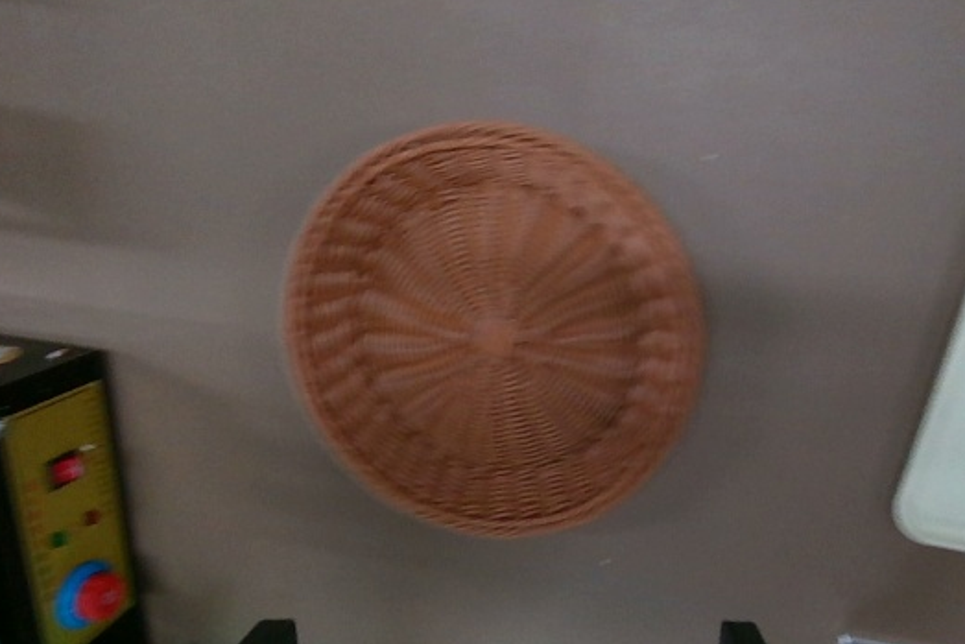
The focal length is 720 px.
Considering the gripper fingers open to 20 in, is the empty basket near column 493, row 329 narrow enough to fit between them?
yes

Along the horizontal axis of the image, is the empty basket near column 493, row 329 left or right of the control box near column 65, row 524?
right

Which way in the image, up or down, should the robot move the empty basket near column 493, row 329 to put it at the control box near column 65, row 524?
down

